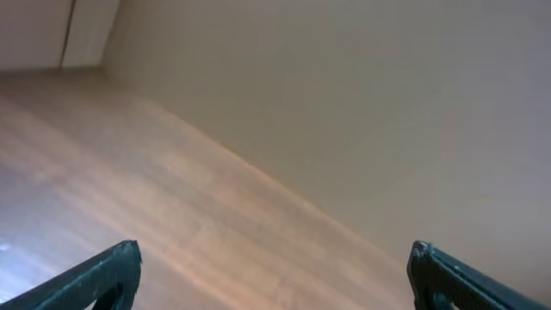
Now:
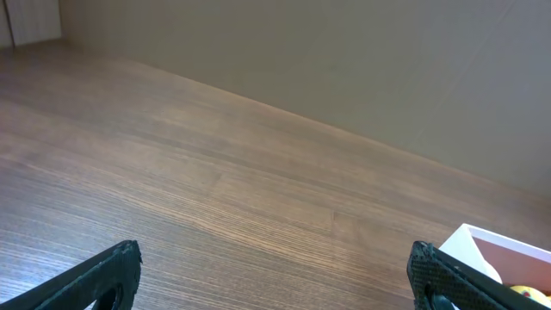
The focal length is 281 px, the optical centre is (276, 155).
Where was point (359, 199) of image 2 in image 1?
[304, 272]
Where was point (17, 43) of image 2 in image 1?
[64, 65]
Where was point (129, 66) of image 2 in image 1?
[147, 105]
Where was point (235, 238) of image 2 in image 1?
[199, 286]
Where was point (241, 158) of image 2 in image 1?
[220, 214]
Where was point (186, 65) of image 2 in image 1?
[195, 116]
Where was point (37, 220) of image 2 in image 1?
[55, 238]
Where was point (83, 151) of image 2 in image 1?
[97, 182]
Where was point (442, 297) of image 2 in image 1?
on the gripper
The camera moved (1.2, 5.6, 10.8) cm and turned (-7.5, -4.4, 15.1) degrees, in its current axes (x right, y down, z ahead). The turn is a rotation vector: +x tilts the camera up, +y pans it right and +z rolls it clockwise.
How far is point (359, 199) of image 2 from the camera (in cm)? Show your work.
Match in image 1: (304, 272)
Lens distortion: small
Without the rotation = (304, 272) rotated by (7.5, 4.4, -15.1) degrees = (348, 219)
Disparity in y = 219 - 199 = 20 px
Pixels from centre = 219 - 155 = 64 px
Depth = (focal length * move down - pixels from centre * move ahead) / disparity = (281 * 5.6 - 64 * 10.8) / 20 = (1573.6 - 691.2) / 20 = 882.4 / 20 = 44.1 cm
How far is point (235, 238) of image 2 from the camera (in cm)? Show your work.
Match in image 1: (199, 286)
Lens distortion: small
Without the rotation = (199, 286) rotated by (7.5, 4.4, -15.1) degrees = (254, 254)
Disparity in x = 254 - 235 = 19 px
Pixels from centre = 254 - 276 = -22 px
Depth = (focal length * move right - pixels from centre * move ahead) / disparity = (281 * 1.2 - (-22) * 10.8) / 19 = (337.2 - (-237.6)) / 19 = 574.8 / 19 = 30.3 cm
